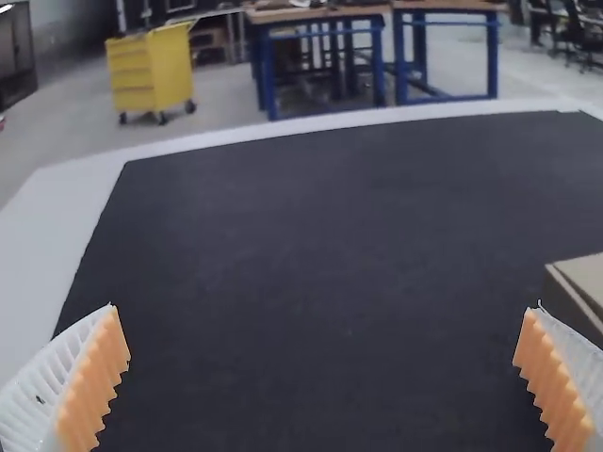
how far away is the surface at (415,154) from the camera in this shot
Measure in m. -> Approximately 0.822m
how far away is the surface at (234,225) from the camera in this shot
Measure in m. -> Approximately 0.641m
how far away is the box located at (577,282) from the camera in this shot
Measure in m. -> Approximately 0.317m
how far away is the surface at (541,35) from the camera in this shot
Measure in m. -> Approximately 7.103m
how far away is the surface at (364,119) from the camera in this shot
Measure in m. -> Approximately 1.043m
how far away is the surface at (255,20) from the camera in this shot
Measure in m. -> Approximately 2.904m
